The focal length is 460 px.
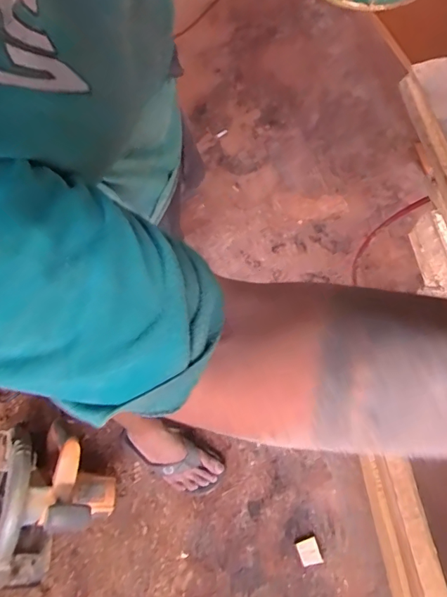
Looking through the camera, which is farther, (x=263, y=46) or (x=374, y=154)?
(x=263, y=46)

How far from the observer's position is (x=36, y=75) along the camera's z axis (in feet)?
0.73

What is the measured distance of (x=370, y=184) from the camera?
4.498 ft

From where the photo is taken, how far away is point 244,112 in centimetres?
154.8

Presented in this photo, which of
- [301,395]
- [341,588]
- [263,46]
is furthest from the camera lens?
[263,46]

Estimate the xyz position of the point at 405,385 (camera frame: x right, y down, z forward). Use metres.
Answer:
(0.070, 0.034, 0.177)

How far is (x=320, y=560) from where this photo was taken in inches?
38.20

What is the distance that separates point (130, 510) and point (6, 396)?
39.7 centimetres

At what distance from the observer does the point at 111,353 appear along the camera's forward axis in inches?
7.07

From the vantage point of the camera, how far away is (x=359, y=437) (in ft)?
0.62

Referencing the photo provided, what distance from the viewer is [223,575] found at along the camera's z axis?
975 millimetres

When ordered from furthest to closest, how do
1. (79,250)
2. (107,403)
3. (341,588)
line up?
(341,588), (107,403), (79,250)

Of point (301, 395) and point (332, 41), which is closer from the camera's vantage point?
point (301, 395)

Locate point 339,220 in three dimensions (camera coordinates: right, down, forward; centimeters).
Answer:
(33.1, -22.2, 130.8)

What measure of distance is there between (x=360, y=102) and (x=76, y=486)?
58.79 inches

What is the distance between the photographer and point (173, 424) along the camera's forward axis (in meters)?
1.09

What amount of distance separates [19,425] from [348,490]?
0.74 m

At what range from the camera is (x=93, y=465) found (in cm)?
103.4

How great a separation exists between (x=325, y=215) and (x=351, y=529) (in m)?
0.81

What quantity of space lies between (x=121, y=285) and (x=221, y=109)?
59.80 inches

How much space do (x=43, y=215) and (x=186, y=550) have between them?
1.03 meters

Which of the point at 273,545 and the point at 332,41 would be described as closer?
the point at 273,545

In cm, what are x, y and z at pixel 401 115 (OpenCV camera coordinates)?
(61.6, -63.0, 158.0)
